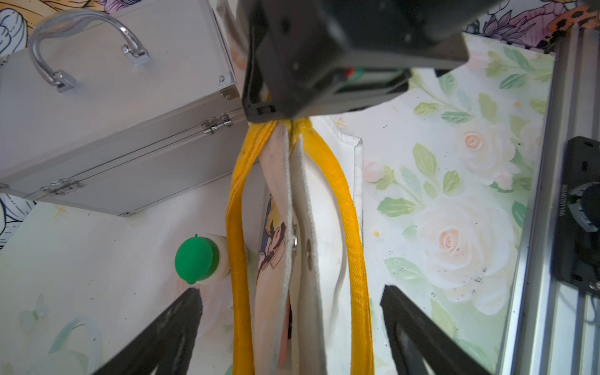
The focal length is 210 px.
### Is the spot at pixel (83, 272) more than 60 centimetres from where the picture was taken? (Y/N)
N

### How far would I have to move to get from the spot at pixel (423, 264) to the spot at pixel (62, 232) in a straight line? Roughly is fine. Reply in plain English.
approx 56 centimetres

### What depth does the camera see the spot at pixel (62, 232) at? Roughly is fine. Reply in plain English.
Roughly 34 centimetres.

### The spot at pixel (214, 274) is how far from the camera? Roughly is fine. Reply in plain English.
21 centimetres.

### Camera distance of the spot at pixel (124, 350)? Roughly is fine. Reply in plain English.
The camera is 6 centimetres from the spot at pixel (124, 350).

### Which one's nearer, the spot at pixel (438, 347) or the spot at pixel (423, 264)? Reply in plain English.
The spot at pixel (438, 347) is nearer.

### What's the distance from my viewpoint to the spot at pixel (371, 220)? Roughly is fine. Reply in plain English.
Estimated at 30 centimetres.

